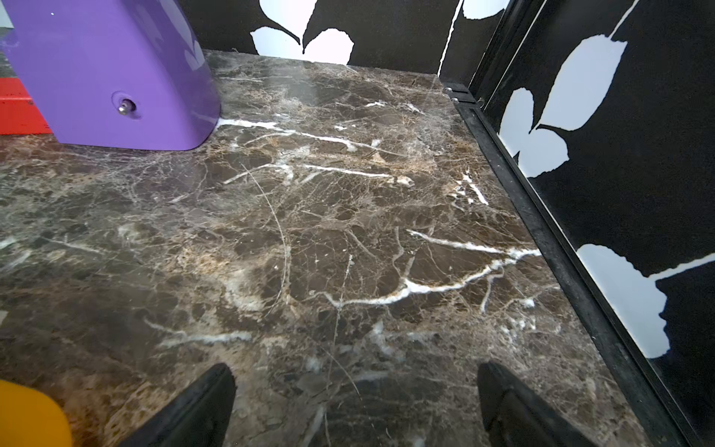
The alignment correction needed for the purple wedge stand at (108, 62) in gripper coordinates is 167 mm to the left and 106 mm up.
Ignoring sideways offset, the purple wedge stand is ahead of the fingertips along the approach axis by 133 mm.
